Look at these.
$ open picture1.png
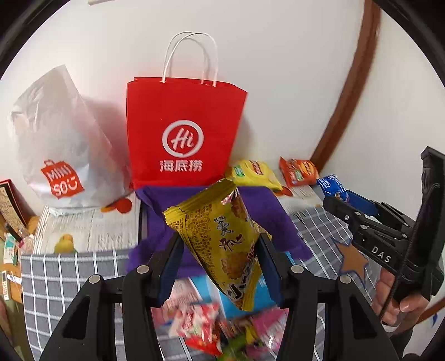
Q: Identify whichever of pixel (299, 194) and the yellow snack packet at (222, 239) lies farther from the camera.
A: pixel (299, 194)
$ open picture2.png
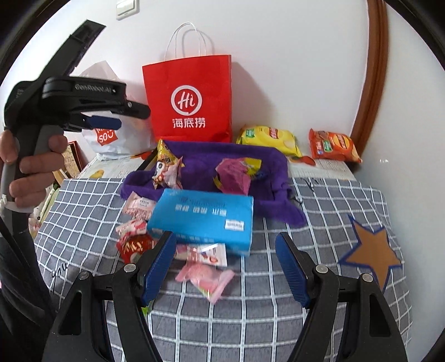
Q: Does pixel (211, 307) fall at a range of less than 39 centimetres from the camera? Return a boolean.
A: true
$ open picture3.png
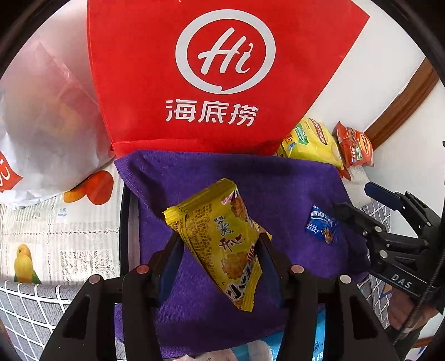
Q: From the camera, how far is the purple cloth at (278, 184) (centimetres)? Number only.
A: 24.1
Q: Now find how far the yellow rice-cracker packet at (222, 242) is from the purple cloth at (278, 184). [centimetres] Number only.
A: 17.5
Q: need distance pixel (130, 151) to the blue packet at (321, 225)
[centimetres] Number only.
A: 27.3
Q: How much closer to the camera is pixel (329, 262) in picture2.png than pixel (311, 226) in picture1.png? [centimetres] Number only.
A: 20.4
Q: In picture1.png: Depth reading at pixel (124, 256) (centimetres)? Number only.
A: 26.6
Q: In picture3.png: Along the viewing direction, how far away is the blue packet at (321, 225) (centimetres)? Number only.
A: 21.5
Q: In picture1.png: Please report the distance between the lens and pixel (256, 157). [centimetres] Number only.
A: 57.6
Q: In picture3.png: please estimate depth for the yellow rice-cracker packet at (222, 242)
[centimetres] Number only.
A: 9.4
